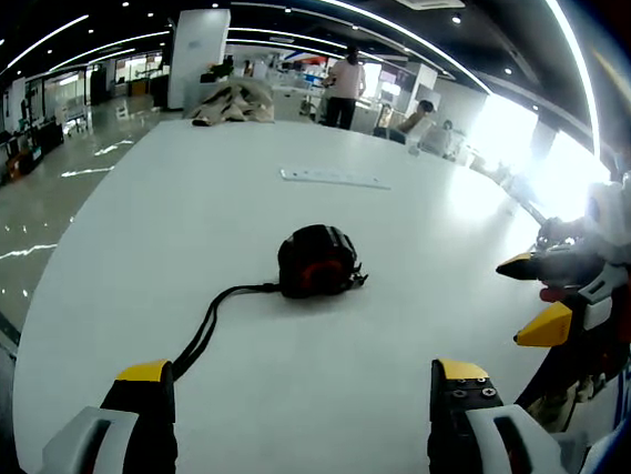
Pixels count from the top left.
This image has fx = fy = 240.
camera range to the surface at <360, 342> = 25 cm
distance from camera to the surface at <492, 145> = 381 cm
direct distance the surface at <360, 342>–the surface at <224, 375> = 15 cm
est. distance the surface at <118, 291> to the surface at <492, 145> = 589 cm
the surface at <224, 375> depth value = 18 cm
